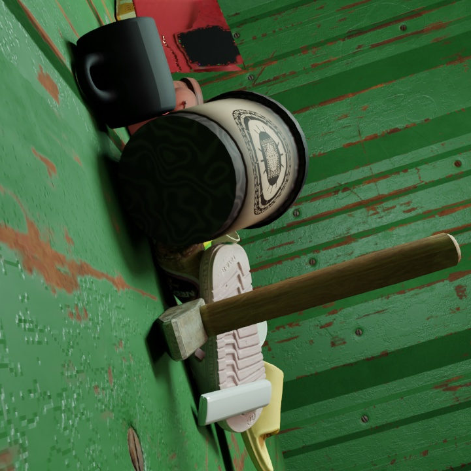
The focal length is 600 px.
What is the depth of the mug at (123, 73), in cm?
61.5
